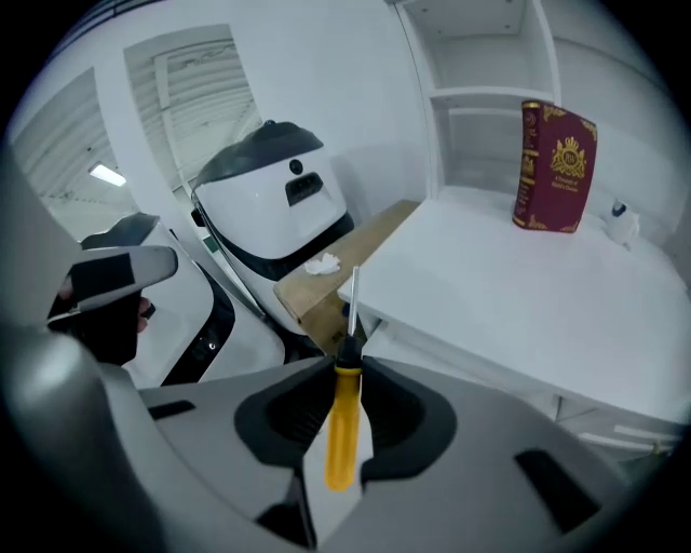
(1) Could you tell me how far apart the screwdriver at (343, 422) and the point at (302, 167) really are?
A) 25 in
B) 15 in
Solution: A
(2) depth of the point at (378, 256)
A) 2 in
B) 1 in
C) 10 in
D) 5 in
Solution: C
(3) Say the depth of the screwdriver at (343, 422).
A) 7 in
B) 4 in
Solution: B
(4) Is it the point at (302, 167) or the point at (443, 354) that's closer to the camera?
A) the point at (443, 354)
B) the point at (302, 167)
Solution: A
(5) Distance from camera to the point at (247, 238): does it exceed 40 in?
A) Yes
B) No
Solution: B
